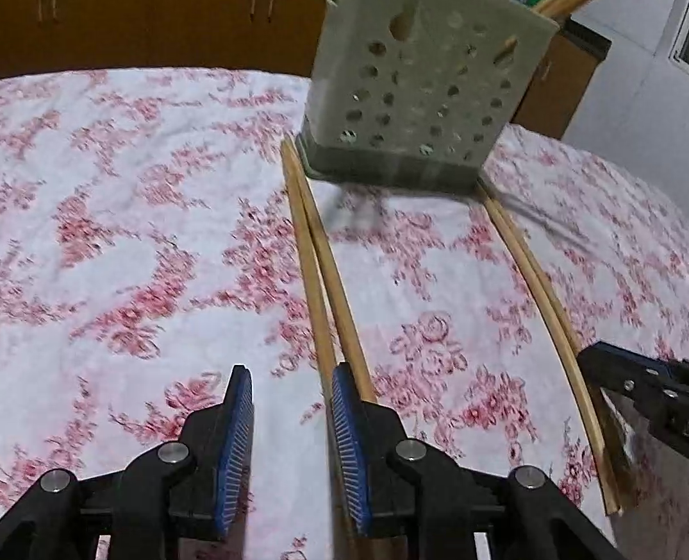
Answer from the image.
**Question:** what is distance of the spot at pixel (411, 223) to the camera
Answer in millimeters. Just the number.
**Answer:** 237

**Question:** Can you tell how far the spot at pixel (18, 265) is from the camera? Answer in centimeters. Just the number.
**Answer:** 14.0

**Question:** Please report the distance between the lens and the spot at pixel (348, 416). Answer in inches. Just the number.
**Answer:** 3.9

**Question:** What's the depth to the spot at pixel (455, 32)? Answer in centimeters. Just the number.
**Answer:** 18.0

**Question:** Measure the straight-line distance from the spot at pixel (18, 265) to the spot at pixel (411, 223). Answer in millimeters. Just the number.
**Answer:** 217

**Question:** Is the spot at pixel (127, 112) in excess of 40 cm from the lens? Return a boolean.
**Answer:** false

